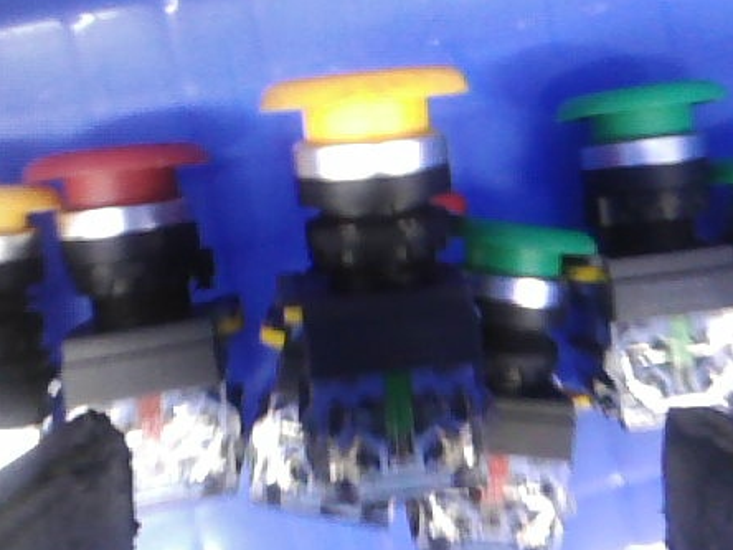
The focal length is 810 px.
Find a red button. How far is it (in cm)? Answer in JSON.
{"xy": [131, 174], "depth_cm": 17.2}
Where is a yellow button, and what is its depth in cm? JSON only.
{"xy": [372, 104], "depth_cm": 14.6}
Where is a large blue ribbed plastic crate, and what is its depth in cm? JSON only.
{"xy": [32, 38], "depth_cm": 19.9}
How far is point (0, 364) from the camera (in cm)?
17.3
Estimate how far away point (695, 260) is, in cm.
18.9
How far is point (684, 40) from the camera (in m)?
0.218
